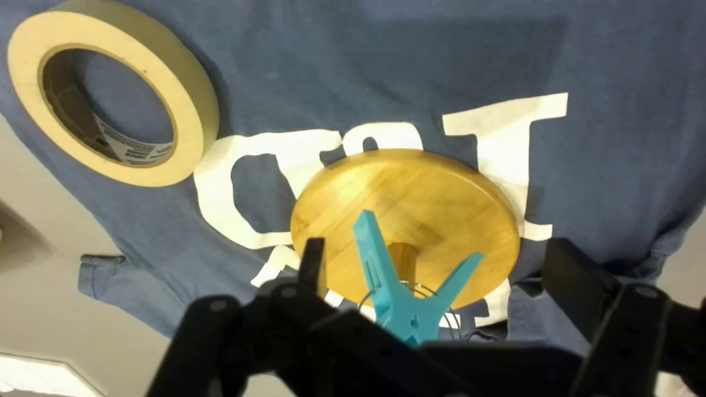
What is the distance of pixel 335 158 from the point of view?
0.867 feet

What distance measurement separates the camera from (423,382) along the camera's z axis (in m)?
0.074

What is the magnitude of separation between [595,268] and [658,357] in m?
0.048

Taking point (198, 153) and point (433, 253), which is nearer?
point (198, 153)

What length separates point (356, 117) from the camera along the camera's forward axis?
0.790 feet

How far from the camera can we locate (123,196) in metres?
0.326

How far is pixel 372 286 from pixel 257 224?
13.6 centimetres

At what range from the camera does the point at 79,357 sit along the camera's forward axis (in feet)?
1.970

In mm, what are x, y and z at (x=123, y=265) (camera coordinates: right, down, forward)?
(-220, 63, 386)

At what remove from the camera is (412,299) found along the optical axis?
212mm

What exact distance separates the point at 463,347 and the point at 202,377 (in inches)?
2.31

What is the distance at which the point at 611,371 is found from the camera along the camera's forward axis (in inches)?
3.02

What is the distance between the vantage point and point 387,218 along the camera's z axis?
27.8 cm

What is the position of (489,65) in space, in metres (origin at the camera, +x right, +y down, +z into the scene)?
(0.069, -0.069, 0.208)

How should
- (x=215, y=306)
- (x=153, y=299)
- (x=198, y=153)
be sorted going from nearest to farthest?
(x=215, y=306) → (x=198, y=153) → (x=153, y=299)

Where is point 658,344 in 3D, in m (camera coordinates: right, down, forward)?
(0.065, 0.031, 0.087)

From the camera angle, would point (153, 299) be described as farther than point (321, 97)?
Yes

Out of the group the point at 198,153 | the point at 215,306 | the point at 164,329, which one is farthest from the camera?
the point at 164,329

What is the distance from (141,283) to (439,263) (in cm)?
30.1

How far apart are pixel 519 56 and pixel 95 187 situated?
322 millimetres

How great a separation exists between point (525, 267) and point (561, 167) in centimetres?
9.5

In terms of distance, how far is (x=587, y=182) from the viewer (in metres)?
0.247

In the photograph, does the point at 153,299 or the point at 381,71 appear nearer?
the point at 381,71
